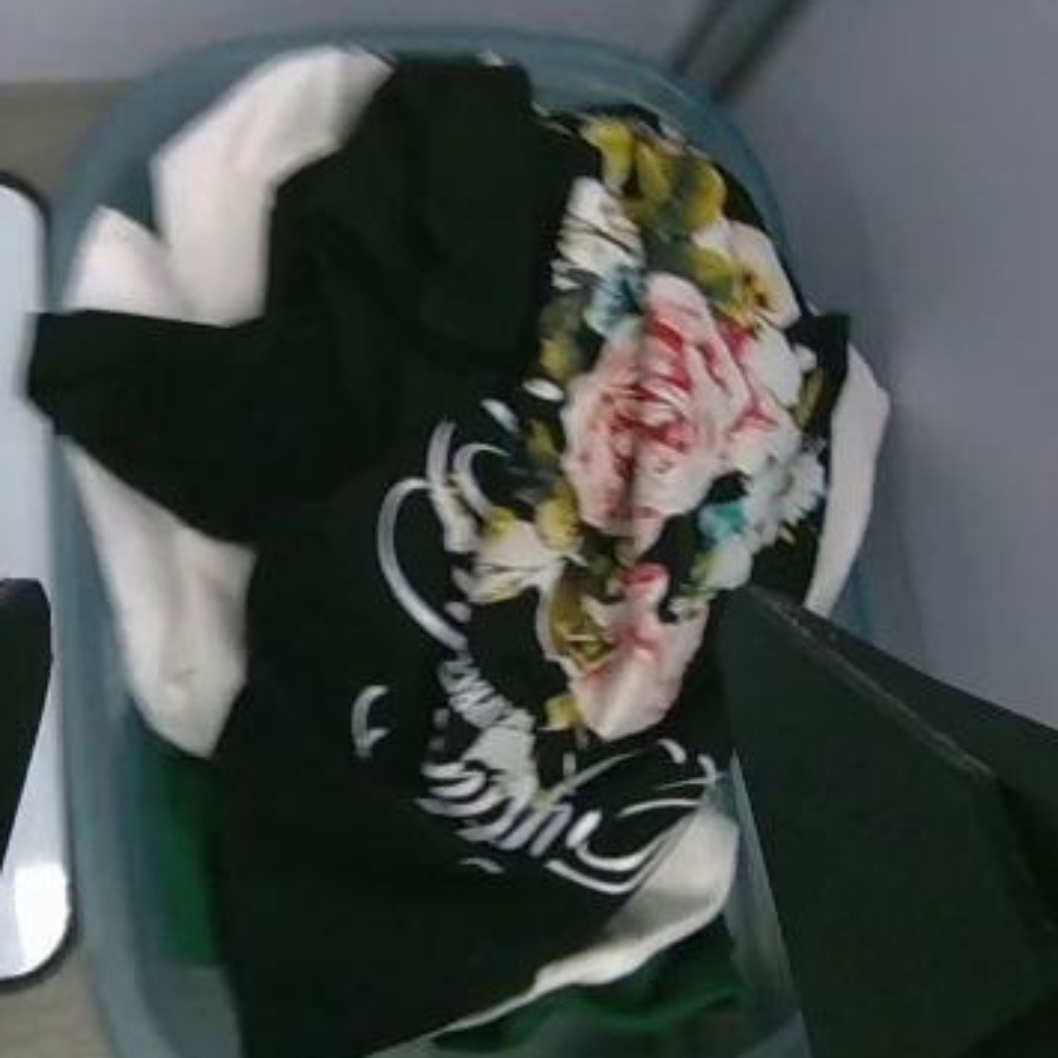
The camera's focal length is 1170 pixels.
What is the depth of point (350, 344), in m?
0.348
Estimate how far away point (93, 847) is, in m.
0.362
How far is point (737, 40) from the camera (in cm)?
48.7
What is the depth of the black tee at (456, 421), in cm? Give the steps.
Real size ≈ 25.5 cm
Edge pixels: (358, 121), (616, 906)
Apparent size = √((616 - 358)² + (906 - 121)²) = 826 px
Depth = focal length × real size / apparent size = 1170 × 25.5 / 826 = 36.1 cm
